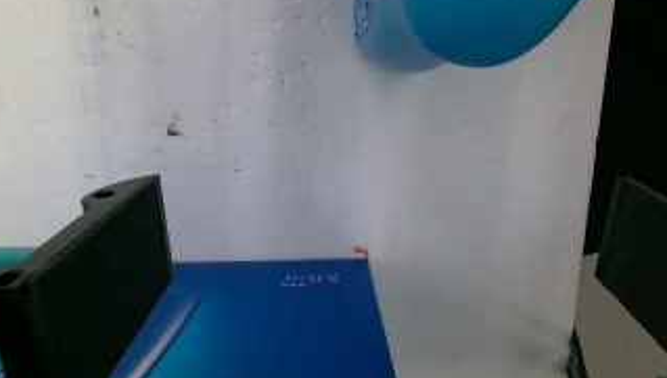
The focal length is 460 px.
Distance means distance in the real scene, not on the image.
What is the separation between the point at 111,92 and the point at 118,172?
0.152ft

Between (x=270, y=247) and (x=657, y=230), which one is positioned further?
(x=270, y=247)

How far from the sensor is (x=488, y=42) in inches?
4.47

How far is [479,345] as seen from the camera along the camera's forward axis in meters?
0.305

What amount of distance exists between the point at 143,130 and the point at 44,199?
7.5 centimetres

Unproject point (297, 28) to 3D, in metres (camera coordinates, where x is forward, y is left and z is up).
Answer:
(0.254, 0.020, 0.090)

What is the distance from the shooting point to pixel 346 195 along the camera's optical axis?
0.912 feet

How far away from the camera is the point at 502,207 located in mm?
283

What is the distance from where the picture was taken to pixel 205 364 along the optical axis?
18.3 centimetres

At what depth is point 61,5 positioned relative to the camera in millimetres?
249

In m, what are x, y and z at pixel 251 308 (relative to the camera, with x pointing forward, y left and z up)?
(0.228, 0.040, -0.059)

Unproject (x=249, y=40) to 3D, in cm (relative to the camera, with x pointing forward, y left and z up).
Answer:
(25.5, 4.7, 8.4)

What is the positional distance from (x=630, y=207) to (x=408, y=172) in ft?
0.607

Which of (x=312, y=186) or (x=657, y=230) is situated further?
(x=312, y=186)

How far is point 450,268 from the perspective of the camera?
0.955ft

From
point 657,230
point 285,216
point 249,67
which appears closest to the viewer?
point 657,230

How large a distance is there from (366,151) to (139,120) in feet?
0.440

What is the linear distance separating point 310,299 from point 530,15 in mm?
172

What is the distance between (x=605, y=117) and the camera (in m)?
0.323

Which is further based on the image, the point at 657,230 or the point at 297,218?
the point at 297,218

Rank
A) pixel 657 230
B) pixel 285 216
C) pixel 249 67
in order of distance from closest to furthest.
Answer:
pixel 657 230 → pixel 249 67 → pixel 285 216

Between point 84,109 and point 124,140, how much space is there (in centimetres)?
2.8

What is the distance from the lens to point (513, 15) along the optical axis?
0.106 meters
